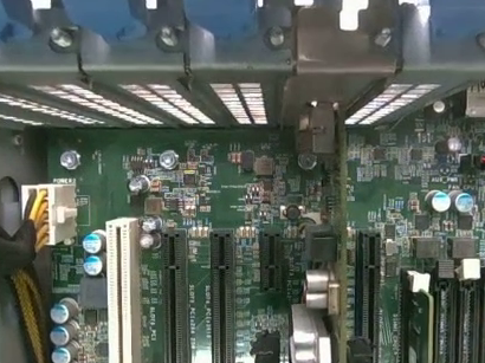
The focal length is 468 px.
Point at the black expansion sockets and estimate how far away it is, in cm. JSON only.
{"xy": [223, 286], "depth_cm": 19.9}
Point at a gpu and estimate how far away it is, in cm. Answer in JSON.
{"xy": [309, 362], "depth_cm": 13.4}
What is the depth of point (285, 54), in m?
0.09
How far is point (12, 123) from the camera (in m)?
0.17
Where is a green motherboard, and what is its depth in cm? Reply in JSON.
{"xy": [205, 193], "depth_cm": 19.8}
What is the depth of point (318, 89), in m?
0.11
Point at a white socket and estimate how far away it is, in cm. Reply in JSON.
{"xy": [124, 304], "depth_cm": 18.6}
